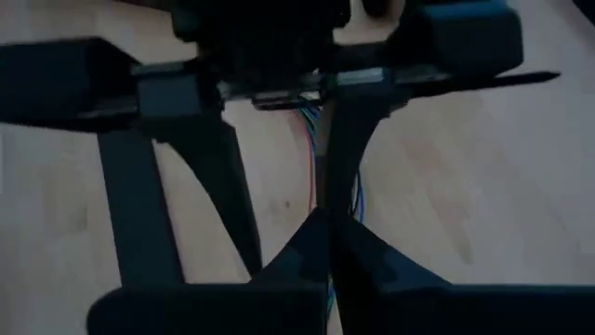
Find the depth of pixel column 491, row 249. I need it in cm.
24.3 centimetres

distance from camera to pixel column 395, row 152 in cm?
27.6 centimetres

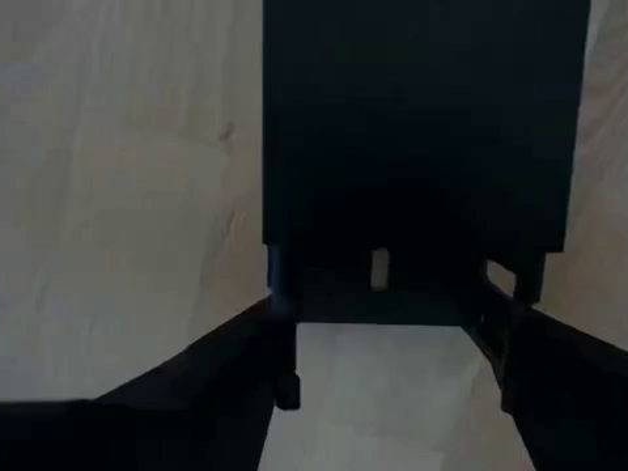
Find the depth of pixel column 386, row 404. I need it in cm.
12.8 centimetres

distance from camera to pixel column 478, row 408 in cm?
12.5 centimetres

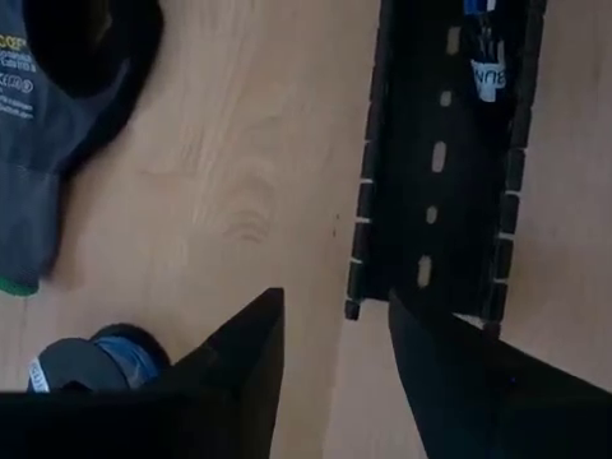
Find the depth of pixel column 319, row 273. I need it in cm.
19.7 centimetres

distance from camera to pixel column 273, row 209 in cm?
20.4 centimetres

